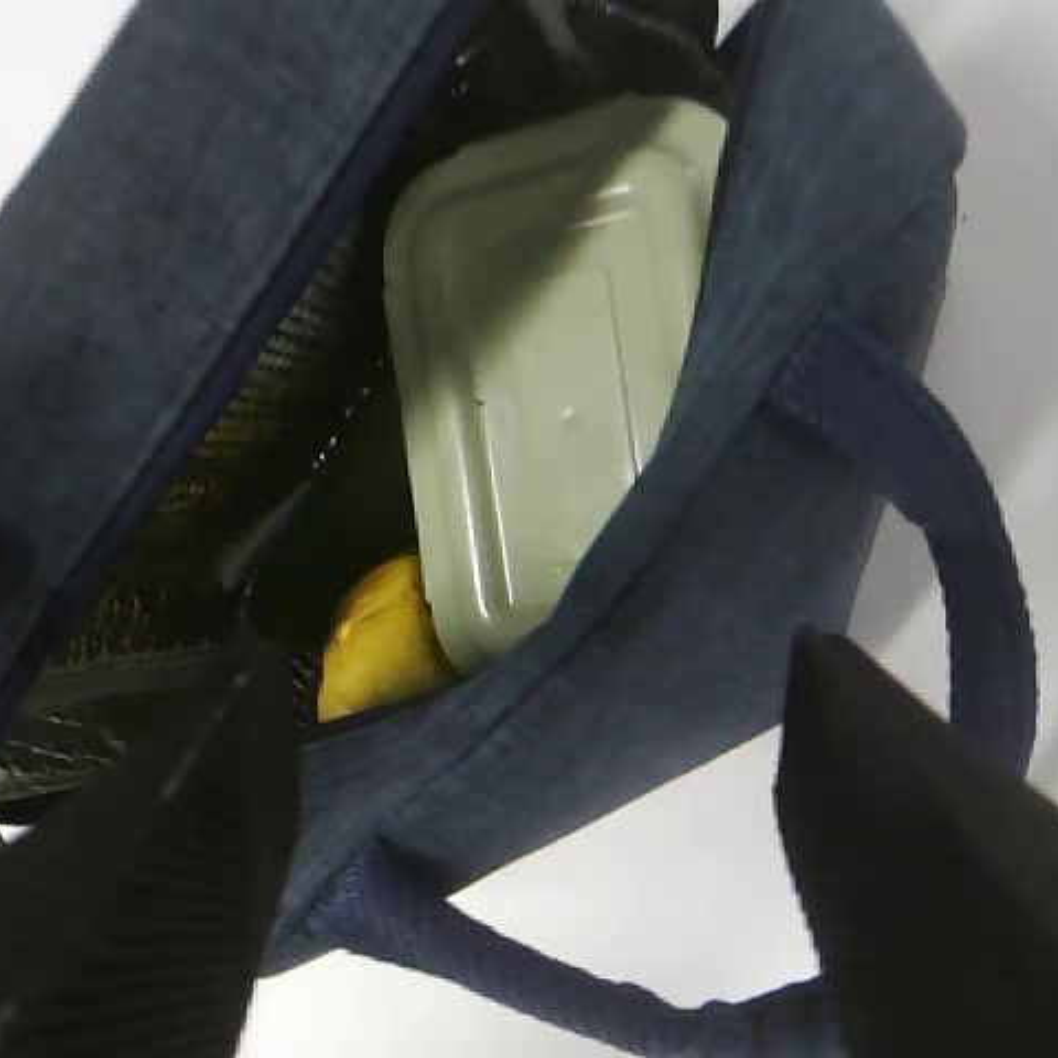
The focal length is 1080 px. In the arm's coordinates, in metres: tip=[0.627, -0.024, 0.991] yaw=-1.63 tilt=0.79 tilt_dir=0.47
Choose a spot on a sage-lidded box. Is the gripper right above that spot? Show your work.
Sage-lidded box: at (541, 364)
Going straight down, the gripper lands at: (859, 730)
Error right in the picture ~ -0.055 m
Error up in the picture ~ 0.089 m
Picture right, in the arm's axes = (cos(yaw), sin(yaw)) = (cos(-1.63), sin(-1.63)) = (-0.059, -0.998)
Picture up, in the arm's axes = (-sin(yaw), cos(yaw)) = (0.998, -0.059)
Move = error right * picture right + error up * picture up = -0.055 * (-0.059, -0.998) + 0.089 * (0.998, -0.059) = (0.092, 0.050) m
New position = tip + move = (0.627, -0.024) + (0.092, 0.050) = (0.719, 0.026) m
Length of the move = sqrt(0.092**2 + 0.050**2) = 0.105 m
Lined up (within 0.02 m)? 0.105 >= 0.02, so no
